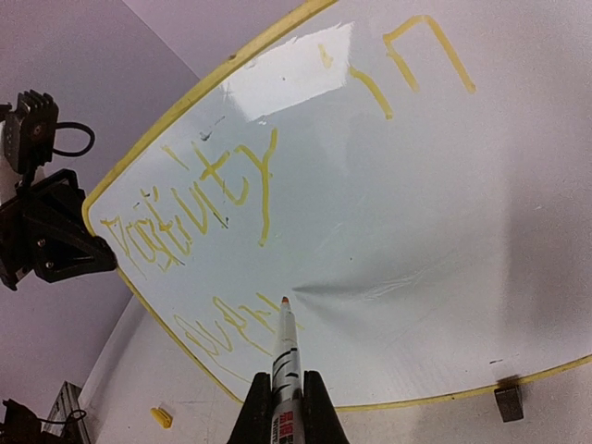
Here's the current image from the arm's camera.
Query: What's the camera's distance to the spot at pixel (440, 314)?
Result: 13.4 centimeters
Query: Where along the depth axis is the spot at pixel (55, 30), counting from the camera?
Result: 45.7 centimeters
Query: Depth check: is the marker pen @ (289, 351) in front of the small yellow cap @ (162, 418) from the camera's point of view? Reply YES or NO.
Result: YES
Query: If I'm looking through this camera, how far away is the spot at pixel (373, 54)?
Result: 9.3 centimeters
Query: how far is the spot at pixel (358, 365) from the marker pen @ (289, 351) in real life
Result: 7.9 centimeters
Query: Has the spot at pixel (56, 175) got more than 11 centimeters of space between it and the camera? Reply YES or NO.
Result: YES
